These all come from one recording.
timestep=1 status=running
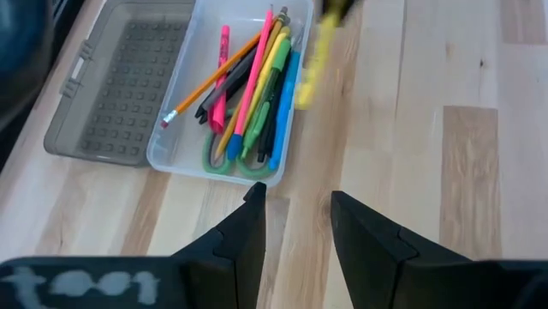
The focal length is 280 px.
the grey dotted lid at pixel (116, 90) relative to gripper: 208 mm to the left, 17 mm up, 249 mm forward
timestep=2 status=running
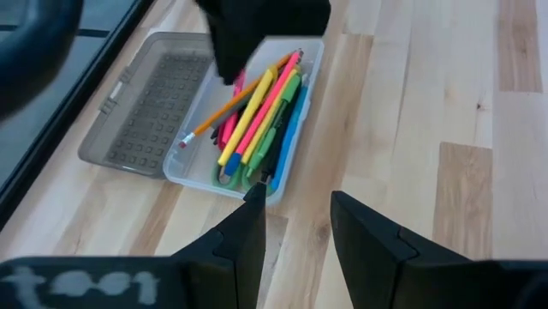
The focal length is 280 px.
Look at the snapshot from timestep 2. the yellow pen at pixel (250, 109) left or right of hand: left
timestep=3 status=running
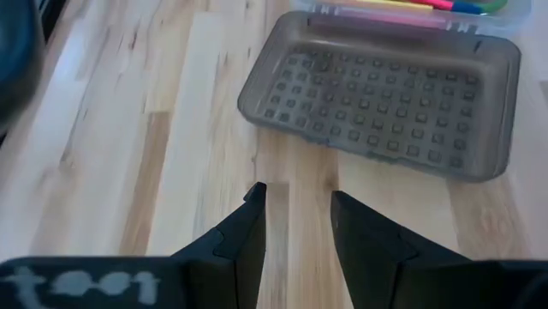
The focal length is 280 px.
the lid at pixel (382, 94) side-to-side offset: 93 mm to the right
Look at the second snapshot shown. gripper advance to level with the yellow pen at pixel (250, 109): 217 mm
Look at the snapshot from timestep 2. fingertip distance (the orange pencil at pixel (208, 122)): 240 mm
